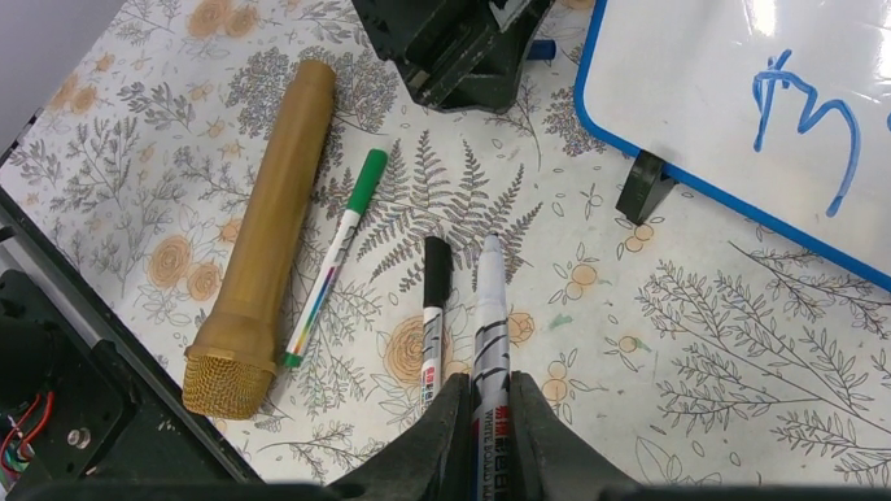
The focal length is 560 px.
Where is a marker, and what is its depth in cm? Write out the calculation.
Location: (371, 174)
Opposite edges: (289, 368), (380, 151)
Span in the image = √((380 - 289)² + (368 - 151)²) = 235 px
Actual span ≈ 14.2 cm
Depth = focal length × actual span / span in the image = 560 × 14.2 / 235 = 33.8 cm
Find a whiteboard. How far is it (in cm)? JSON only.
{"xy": [833, 110], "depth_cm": 20.6}
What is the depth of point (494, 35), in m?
0.242
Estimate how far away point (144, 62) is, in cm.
47.3
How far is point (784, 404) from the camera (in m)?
0.241
